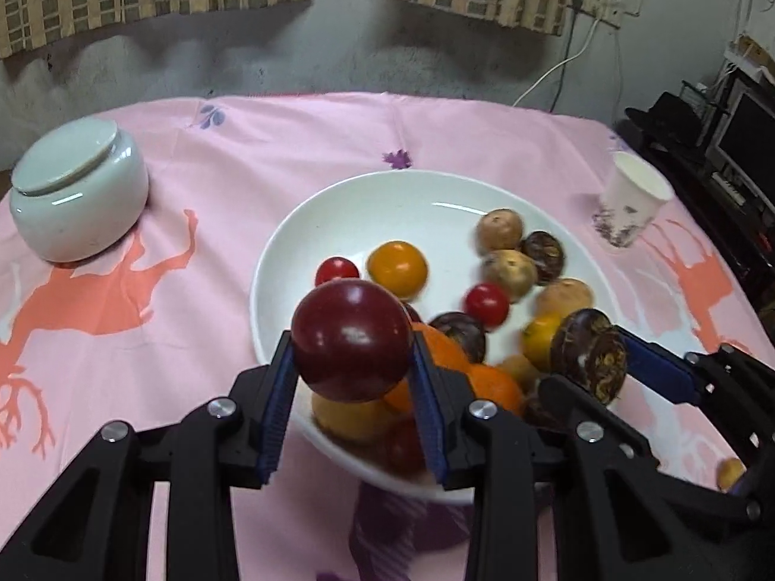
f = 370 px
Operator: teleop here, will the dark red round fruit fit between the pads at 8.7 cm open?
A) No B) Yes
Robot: B) Yes
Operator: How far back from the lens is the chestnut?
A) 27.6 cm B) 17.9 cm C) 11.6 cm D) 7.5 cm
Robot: C) 11.6 cm
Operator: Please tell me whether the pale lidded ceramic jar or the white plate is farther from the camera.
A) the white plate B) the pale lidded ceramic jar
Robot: A) the white plate
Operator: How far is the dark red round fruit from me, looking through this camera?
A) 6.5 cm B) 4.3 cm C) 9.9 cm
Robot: C) 9.9 cm
